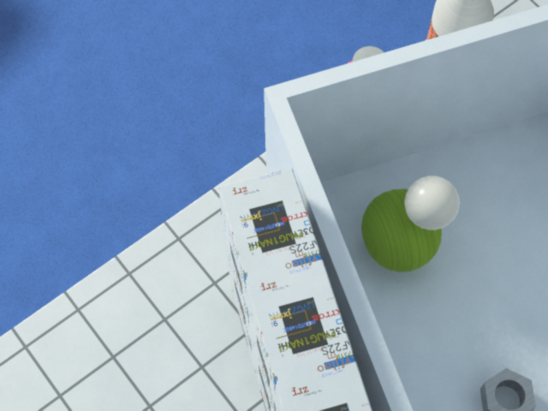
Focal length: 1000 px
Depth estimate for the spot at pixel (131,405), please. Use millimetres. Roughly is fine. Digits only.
826
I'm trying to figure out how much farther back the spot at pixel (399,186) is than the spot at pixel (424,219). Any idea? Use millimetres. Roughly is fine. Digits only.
121
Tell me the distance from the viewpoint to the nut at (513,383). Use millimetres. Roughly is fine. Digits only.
814
